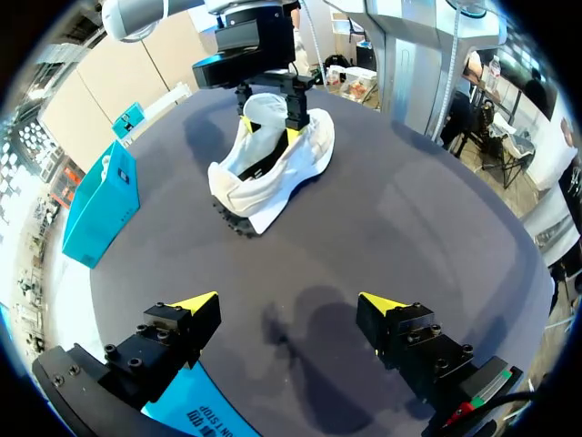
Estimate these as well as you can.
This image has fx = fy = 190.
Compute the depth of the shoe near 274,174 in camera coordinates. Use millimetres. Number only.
252

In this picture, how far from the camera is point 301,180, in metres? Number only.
0.315

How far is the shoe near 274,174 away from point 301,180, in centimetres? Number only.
7.5

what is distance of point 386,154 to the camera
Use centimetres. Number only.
33.4

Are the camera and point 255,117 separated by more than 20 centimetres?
Yep.

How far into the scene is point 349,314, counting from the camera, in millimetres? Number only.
223

